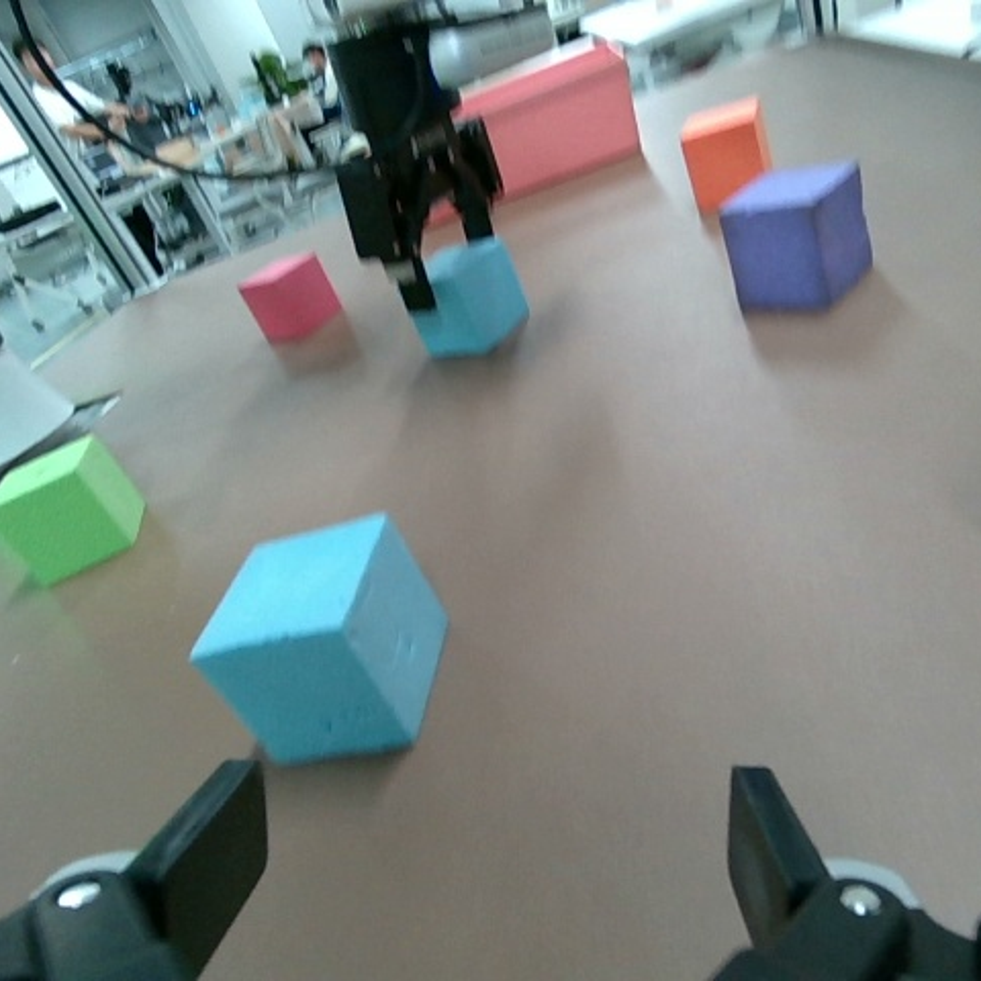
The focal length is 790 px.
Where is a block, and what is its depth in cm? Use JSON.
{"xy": [321, 638], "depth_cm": 25.2}
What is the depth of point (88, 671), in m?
0.390
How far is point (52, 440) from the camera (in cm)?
75.5
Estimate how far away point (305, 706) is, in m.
0.271
